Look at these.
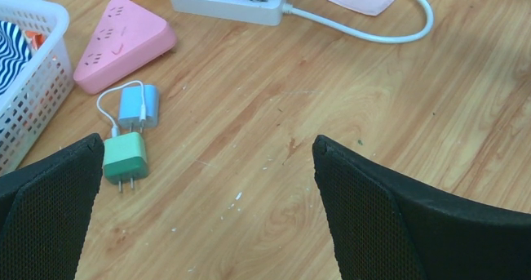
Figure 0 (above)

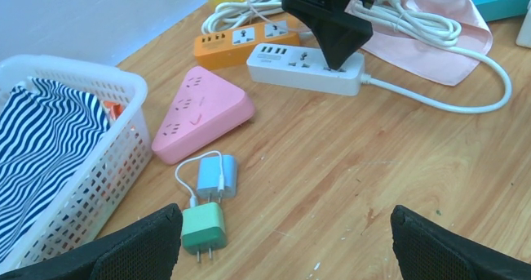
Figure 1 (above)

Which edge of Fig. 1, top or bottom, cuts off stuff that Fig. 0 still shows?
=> bottom
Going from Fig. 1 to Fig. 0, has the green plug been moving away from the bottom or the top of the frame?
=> the bottom
